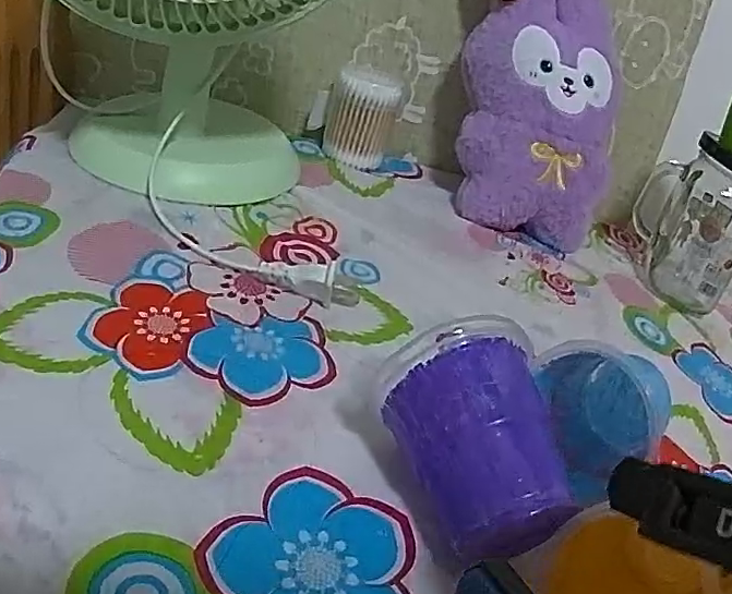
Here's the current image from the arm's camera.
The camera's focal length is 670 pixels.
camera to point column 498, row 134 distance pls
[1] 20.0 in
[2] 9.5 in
[1]

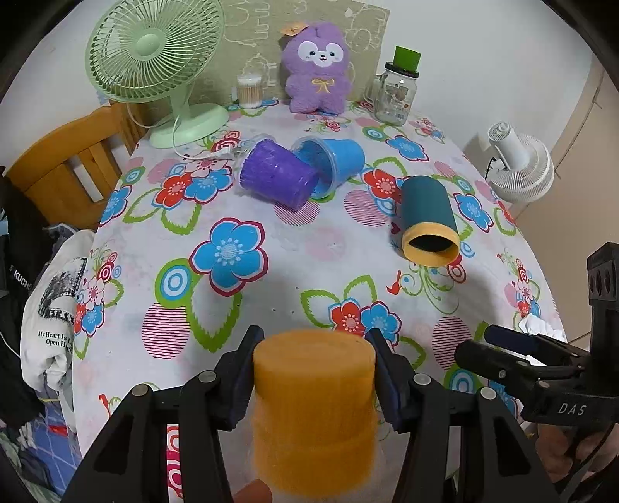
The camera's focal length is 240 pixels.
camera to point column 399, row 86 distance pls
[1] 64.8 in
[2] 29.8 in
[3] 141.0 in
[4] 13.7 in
[4]

